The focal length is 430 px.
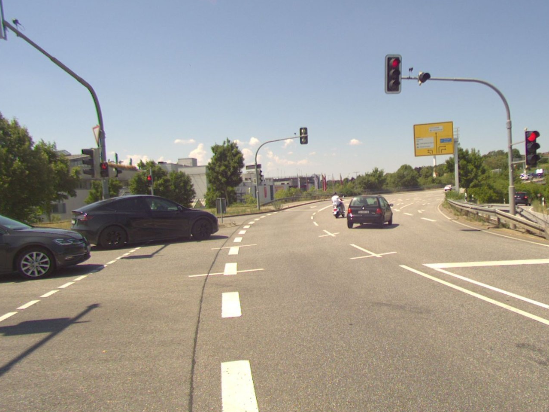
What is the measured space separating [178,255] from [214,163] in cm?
3859

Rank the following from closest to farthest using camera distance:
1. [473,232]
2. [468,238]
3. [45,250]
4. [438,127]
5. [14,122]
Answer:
1. [45,250]
2. [468,238]
3. [473,232]
4. [14,122]
5. [438,127]

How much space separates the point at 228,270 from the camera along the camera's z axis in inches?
373

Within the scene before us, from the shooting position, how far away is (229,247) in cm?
1402

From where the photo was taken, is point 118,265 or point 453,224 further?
point 453,224

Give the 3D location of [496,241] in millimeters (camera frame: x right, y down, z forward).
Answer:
(7242, 1127, 13300)

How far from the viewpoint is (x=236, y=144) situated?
2032 inches

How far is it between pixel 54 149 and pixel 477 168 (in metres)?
48.6

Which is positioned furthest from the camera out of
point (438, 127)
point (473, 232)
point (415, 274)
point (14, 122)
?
point (438, 127)

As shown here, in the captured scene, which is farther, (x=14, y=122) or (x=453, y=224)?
(x=14, y=122)

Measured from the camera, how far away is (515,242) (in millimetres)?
12981

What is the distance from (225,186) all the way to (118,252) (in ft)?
120

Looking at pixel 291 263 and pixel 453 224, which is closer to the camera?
pixel 291 263

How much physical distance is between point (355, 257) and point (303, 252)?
172cm

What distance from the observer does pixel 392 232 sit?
1828cm

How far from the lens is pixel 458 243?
42.9 feet

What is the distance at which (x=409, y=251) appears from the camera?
37.9 feet

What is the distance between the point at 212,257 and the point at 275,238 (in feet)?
17.6

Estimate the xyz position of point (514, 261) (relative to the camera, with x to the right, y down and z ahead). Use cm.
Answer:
(535, 122, 907)

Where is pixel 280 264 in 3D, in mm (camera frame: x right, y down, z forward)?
(165, 1318, 10042)

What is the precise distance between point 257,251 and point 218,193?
158 ft

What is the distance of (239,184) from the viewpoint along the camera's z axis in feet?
167

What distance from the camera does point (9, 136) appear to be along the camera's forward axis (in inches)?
1287
